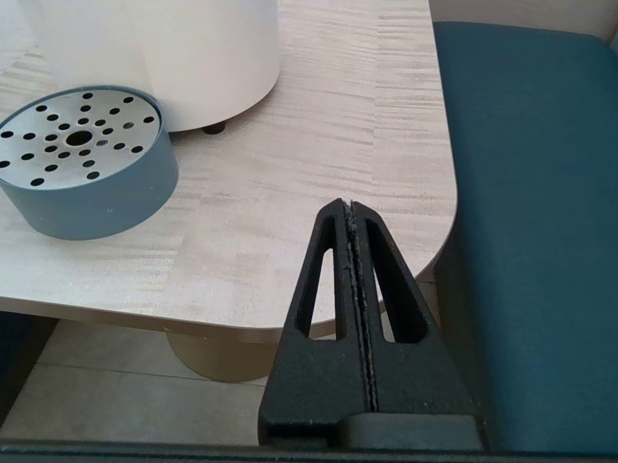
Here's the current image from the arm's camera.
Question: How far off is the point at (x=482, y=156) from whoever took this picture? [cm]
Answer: 83.0

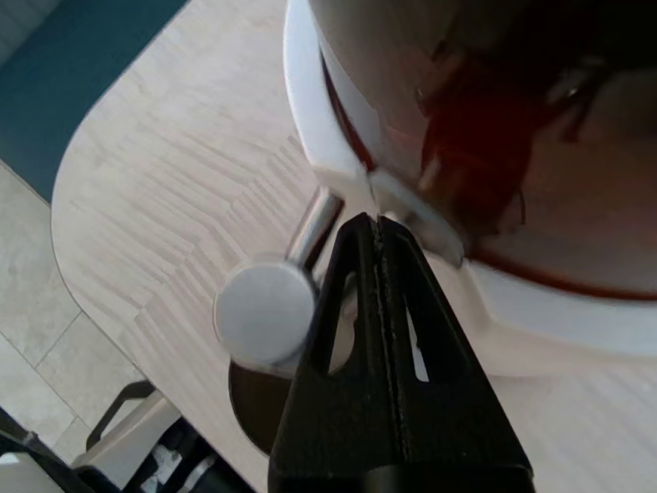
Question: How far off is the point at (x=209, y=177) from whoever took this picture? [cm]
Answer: 42.6

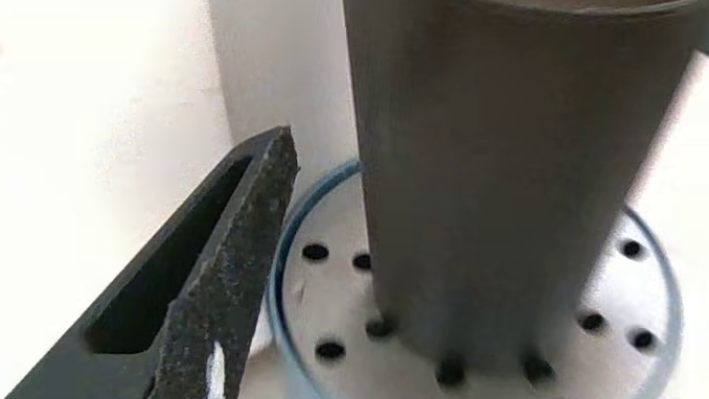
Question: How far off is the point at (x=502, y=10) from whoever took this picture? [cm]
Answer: 10.3

